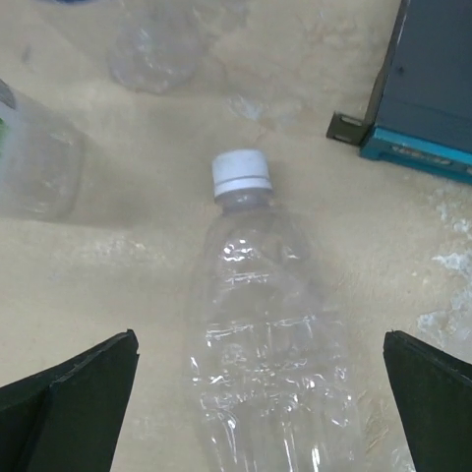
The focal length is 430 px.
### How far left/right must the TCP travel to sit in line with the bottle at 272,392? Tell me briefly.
Probably 0.6 centimeters right.

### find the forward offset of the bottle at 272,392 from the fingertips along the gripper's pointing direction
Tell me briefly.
Approximately 3.9 centimeters.

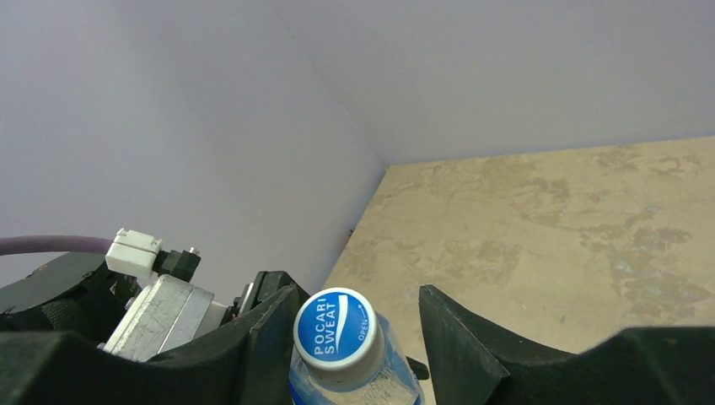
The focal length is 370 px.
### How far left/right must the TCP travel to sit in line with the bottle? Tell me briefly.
Probably 0.2 centimeters left.

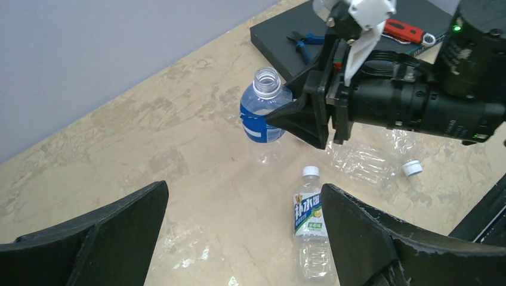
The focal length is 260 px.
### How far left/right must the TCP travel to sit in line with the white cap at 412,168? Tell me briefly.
Probably 29.6 centimeters right.

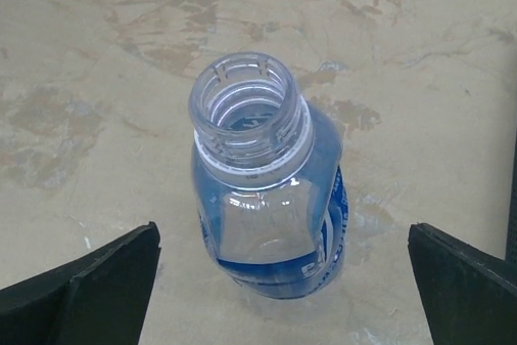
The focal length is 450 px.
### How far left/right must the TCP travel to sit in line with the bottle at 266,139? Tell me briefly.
Probably 0.4 centimeters left.

